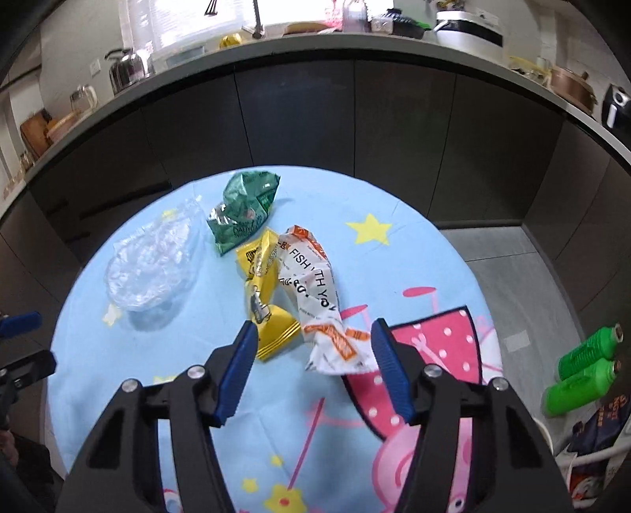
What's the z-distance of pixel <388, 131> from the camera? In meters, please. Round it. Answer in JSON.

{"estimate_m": 0.68}

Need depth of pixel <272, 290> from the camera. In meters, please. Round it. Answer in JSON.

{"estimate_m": 0.19}

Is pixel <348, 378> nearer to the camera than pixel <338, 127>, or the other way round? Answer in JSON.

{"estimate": "pixel <348, 378>"}

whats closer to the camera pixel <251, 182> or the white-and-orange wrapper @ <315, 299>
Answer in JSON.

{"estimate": "white-and-orange wrapper @ <315, 299>"}

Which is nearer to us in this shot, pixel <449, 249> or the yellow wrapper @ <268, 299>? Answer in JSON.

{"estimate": "yellow wrapper @ <268, 299>"}

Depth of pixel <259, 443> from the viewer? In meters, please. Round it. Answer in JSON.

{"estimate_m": 0.14}

